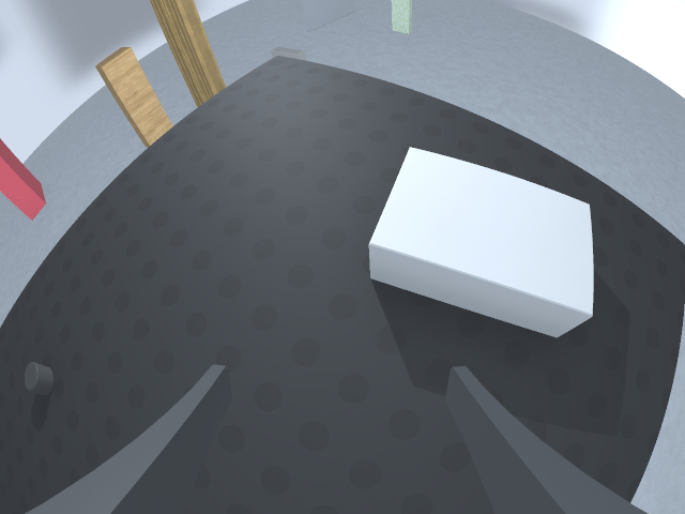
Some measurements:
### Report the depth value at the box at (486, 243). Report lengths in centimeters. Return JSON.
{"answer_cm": 16.2}

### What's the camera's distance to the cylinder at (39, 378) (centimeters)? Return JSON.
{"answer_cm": 16.8}

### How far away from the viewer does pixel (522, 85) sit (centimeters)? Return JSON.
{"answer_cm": 174.5}

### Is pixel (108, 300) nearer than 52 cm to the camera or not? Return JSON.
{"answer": true}

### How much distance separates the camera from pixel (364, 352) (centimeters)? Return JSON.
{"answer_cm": 18.5}

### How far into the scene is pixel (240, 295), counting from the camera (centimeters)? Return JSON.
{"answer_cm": 21.2}

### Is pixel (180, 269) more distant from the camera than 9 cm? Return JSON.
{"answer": true}

